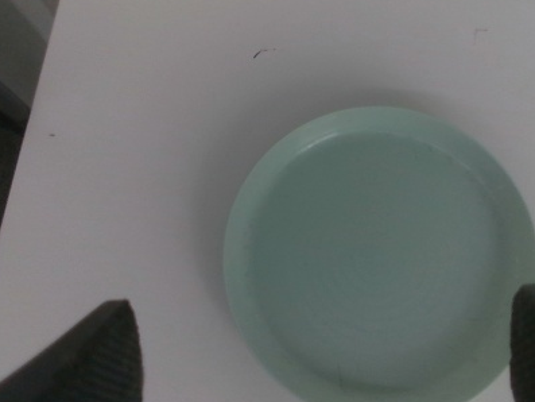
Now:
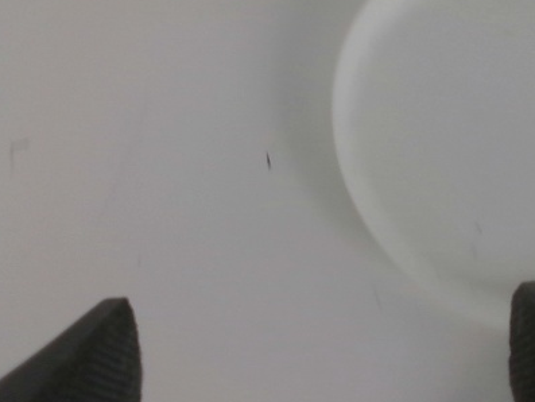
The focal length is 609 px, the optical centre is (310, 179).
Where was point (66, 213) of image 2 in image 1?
[507, 95]
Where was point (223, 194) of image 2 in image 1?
out of view
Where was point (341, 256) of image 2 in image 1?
out of view
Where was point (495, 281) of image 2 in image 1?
out of view
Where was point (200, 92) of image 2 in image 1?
out of view
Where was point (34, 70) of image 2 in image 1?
[500, 4]
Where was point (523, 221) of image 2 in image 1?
out of view
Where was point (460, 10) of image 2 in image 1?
out of view
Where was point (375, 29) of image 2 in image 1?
out of view
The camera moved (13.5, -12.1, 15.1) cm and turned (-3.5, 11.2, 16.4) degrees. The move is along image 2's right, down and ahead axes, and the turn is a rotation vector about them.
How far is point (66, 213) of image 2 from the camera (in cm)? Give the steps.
In image 1: (507, 95)
Lens distortion: small
Corrected for the turn = (507, 95) rotated by (3.5, -11.2, -16.4) degrees = (349, 27)
Shift in x = 349 - 66 = 283 px
Pixels from centre = 349 - 310 = 39 px
Depth = (focal length * move right - pixels from centre * move ahead) / shift = (609 * 13.5 - 39 * 15.1) / 283 = (8221.5 - 588.9) / 283 = 7632.6 / 283 = 27.0 cm
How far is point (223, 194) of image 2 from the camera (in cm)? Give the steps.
In image 1: out of view, so can't triangulate
Estimated depth ~ 28.5 cm
